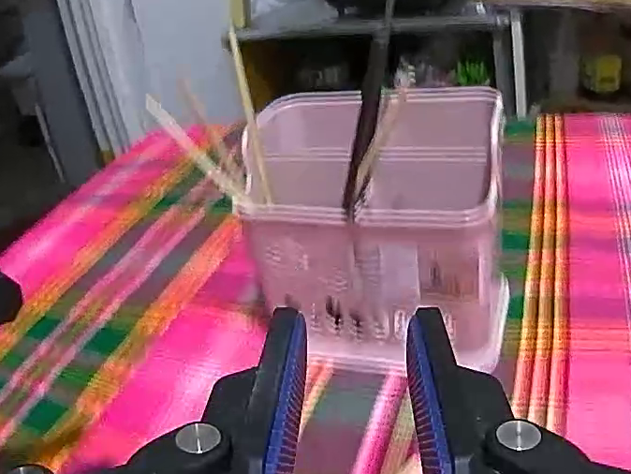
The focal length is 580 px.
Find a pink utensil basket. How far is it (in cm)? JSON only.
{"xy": [420, 241], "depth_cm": 29.2}
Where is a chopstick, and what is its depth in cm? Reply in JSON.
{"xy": [254, 140], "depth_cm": 34.8}
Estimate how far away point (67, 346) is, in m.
0.396
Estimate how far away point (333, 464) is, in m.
0.281
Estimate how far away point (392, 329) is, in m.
0.331
